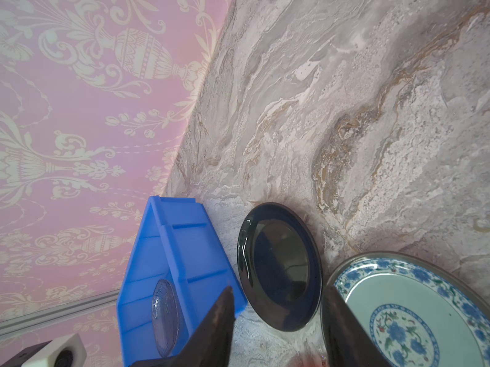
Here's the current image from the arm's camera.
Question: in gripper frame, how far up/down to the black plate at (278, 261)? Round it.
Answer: The gripper's vertical error to the black plate at (278, 261), expressed in its own frame, is 13 cm down.

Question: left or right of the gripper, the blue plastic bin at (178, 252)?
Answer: Should be left.

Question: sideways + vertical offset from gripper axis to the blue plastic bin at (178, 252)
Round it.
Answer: The gripper should go 15 cm left and 14 cm down.

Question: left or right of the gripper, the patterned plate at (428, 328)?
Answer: Should be right.

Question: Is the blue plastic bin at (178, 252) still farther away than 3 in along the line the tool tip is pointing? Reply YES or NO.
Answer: YES.

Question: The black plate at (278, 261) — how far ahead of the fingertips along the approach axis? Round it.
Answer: The black plate at (278, 261): 14 cm.

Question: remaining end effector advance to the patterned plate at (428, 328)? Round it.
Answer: Roughly 4 cm.

